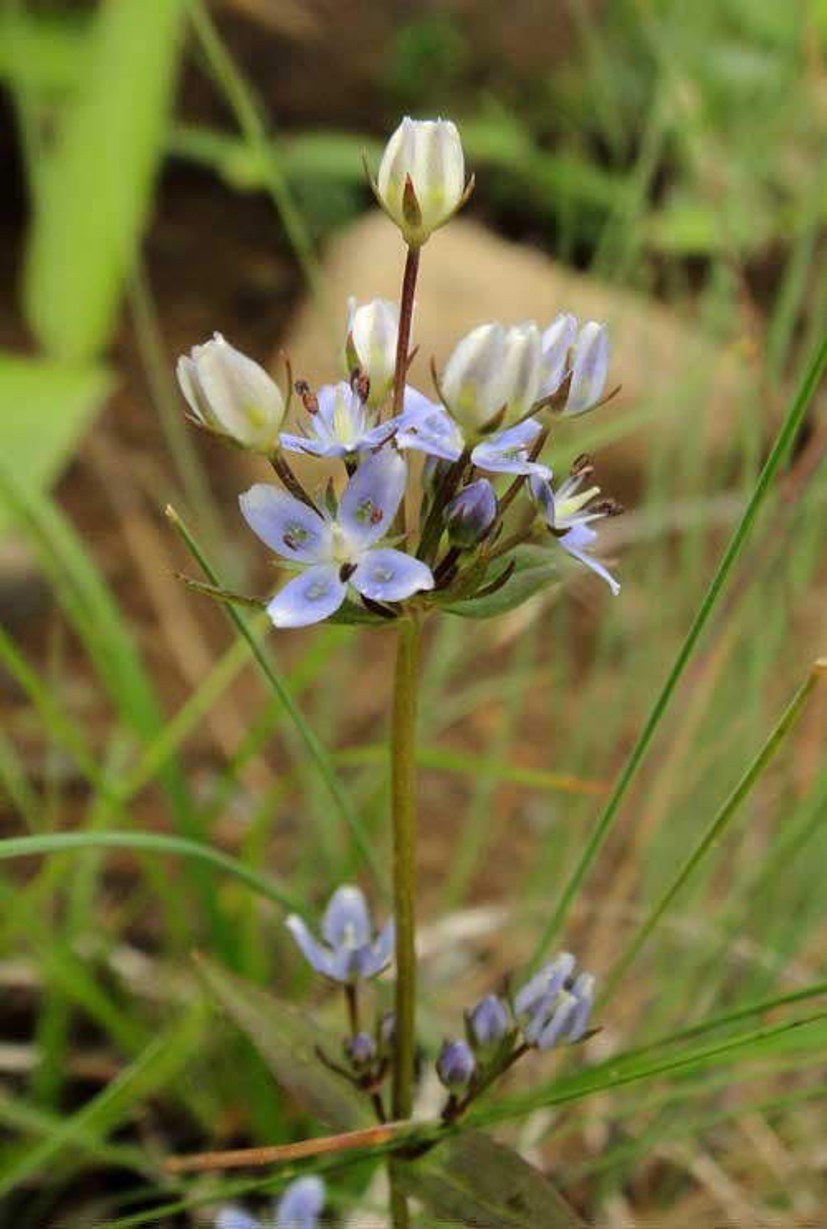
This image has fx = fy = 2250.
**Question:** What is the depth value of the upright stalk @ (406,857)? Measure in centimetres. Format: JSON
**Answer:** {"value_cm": 20.1}

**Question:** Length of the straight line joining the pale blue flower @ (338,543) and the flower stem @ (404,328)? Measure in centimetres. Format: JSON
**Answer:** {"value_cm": 1.9}

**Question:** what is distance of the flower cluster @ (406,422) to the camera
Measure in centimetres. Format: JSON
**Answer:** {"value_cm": 18.5}

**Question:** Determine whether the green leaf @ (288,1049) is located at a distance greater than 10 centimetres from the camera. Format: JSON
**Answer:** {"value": true}

